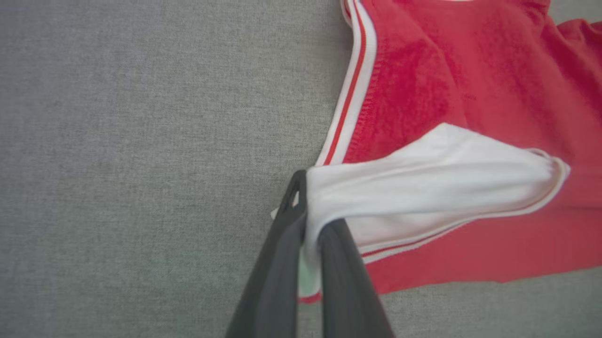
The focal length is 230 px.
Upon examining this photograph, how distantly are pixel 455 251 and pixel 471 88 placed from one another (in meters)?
0.119

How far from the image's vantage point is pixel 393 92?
0.145 m

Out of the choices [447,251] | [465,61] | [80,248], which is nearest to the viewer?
[80,248]

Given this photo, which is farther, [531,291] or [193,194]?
[531,291]

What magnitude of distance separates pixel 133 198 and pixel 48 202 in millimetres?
49

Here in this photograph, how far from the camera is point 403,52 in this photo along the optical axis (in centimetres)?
13.7

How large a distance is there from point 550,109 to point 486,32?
0.255 ft

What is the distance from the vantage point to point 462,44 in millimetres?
174

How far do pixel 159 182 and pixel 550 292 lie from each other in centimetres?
28.3

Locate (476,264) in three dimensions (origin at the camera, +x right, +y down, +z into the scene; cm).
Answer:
(12.3, 7.1, 15.5)

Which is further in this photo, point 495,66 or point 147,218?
point 495,66

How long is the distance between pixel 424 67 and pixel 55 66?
23.6 cm

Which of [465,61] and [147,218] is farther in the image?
[465,61]

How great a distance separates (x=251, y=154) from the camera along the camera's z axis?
5.58 inches

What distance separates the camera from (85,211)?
0.125 meters

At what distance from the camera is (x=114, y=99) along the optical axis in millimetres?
139

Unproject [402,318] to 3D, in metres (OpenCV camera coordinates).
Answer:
(0.066, 0.102, 0.145)

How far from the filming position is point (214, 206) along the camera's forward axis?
0.440 ft

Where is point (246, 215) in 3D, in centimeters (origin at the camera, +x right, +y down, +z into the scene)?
(-3.2, 3.2, 13.5)

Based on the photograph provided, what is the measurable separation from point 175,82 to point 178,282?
121 millimetres

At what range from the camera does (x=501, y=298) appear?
15.3 cm

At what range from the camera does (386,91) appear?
0.145 meters

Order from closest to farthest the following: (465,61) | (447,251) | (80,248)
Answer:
(80,248) → (447,251) → (465,61)
